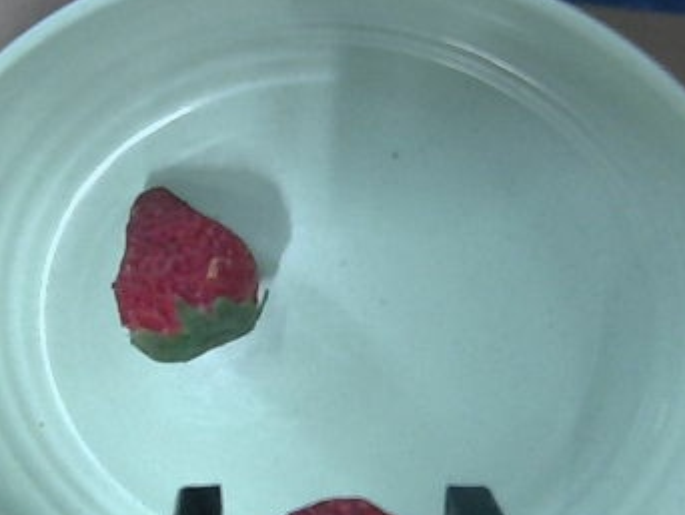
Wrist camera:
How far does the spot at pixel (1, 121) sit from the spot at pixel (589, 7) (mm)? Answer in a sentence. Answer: The real-world distance between the spot at pixel (589, 7) and the spot at pixel (1, 121) is approximately 117 mm.
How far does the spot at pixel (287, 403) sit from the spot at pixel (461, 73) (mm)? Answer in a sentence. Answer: The real-world distance between the spot at pixel (461, 73) and the spot at pixel (287, 403) is approximately 91 mm.
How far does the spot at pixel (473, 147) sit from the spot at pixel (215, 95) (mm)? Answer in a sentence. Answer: The real-world distance between the spot at pixel (215, 95) and the spot at pixel (473, 147) is approximately 53 mm.
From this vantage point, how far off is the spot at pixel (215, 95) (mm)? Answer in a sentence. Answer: The spot at pixel (215, 95) has a depth from the camera of 190 mm.
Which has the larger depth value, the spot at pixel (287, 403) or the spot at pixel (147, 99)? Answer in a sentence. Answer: Looking at the spot at pixel (287, 403) and the spot at pixel (147, 99), the one further back is the spot at pixel (287, 403).
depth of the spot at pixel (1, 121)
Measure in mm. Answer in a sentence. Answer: From the lens, the spot at pixel (1, 121) is about 181 mm away.
